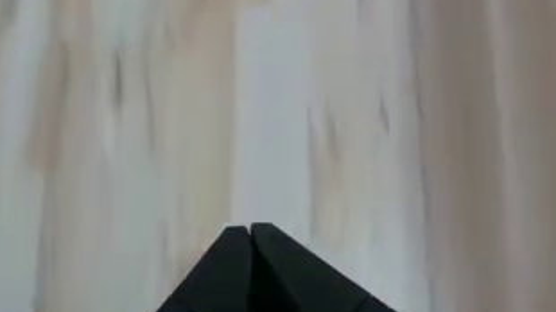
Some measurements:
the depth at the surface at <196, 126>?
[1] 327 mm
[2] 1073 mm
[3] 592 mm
[1] 327 mm
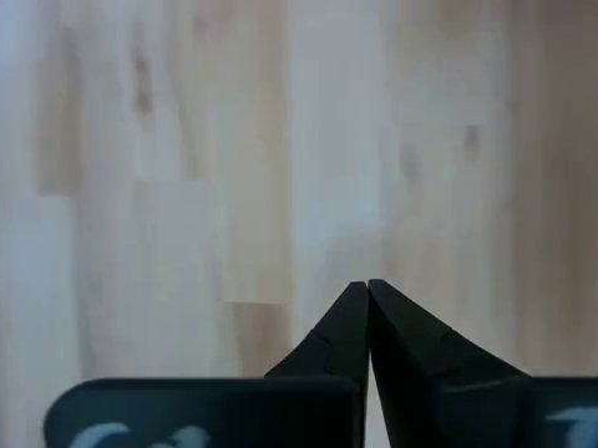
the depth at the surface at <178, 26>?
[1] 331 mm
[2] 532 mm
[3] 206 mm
[3] 206 mm
